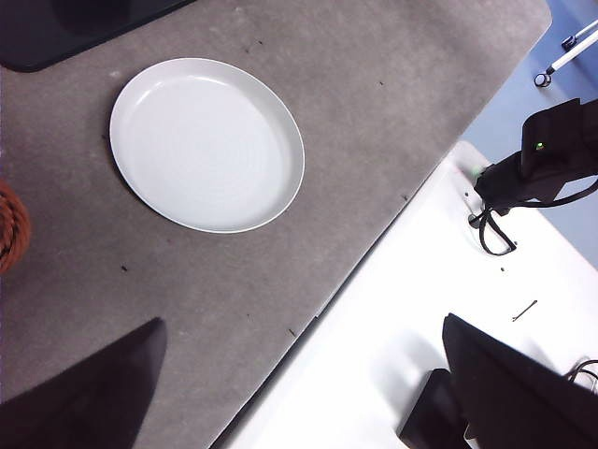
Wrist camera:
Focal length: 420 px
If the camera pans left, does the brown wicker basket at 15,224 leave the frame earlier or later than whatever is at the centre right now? Later
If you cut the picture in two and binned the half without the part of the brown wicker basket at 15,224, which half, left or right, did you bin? Right
